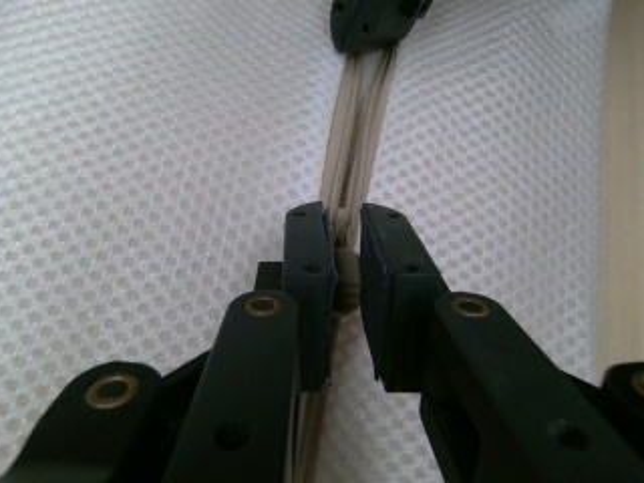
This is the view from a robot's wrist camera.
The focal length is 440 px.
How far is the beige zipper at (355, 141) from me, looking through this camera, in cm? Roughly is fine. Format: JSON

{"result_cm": 13}

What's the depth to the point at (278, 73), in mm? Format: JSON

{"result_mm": 138}

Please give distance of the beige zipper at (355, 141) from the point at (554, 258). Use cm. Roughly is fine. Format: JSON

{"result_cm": 7}

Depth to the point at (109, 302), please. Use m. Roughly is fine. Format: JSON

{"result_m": 0.11}

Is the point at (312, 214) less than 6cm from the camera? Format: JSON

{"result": false}

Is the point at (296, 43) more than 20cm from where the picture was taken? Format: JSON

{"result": false}

